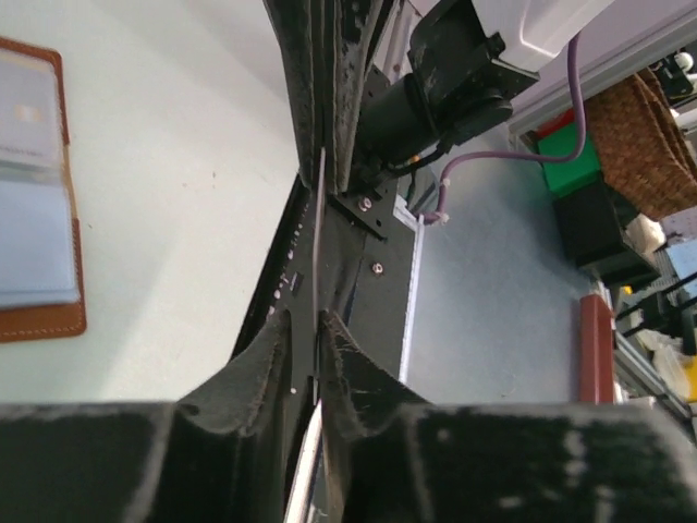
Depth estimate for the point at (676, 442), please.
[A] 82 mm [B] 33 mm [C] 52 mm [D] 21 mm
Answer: [B] 33 mm
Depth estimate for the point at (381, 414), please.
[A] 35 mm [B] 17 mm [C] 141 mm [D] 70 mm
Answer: [D] 70 mm
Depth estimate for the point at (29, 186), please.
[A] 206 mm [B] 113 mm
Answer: [A] 206 mm
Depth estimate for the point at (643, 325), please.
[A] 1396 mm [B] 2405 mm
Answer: [B] 2405 mm
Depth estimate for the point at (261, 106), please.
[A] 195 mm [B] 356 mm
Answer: [B] 356 mm
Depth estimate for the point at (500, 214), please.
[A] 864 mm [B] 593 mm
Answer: [B] 593 mm
